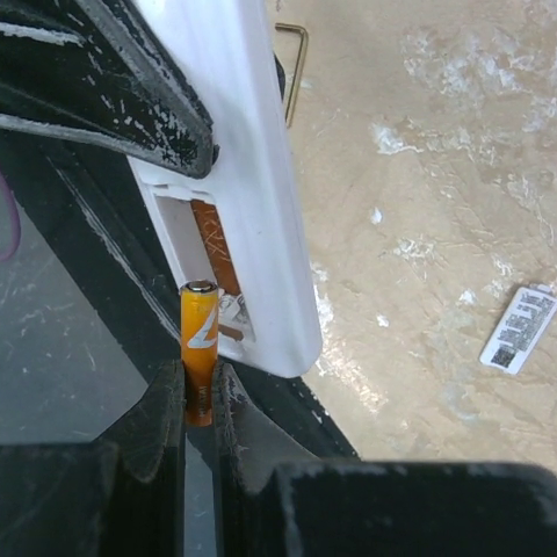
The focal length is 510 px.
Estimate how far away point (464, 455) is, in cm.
34.0
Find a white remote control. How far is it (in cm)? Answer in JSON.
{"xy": [252, 174], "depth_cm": 11.4}
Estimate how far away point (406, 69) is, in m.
0.30
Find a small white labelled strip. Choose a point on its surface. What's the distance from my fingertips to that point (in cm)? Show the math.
Where the fingertips would meet: pixel (201, 374), depth ≈ 14.8 cm
Small white labelled strip: pixel (521, 328), depth ≈ 30.7 cm
Forward = object depth - fingertip depth = 30.7 - 14.8 = 15.9 cm
Right of the fingertips ≈ 19.4 cm
Down from the fingertips ≈ 0.1 cm
Straight-line distance = √(forward² + right² + down²) = √(15.9² + 19.4² + 0.1²) = 25.1 cm
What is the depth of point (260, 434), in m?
0.09
